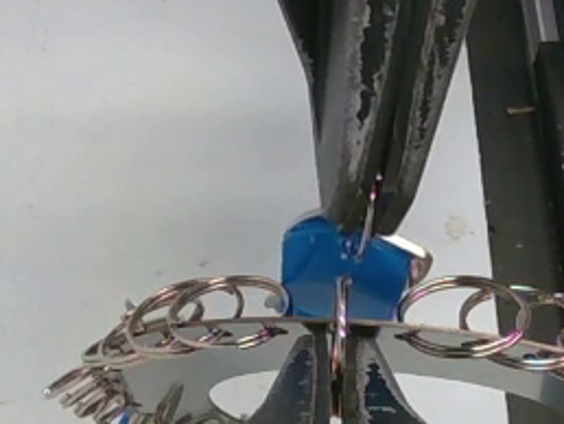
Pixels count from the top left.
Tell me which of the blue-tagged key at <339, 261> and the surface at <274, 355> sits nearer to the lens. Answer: the blue-tagged key at <339, 261>
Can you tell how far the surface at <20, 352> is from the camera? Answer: 0.380 metres
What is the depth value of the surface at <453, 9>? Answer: 0.120 metres
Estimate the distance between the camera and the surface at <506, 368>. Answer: 0.156 metres
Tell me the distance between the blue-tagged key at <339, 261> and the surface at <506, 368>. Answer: 0.042 metres
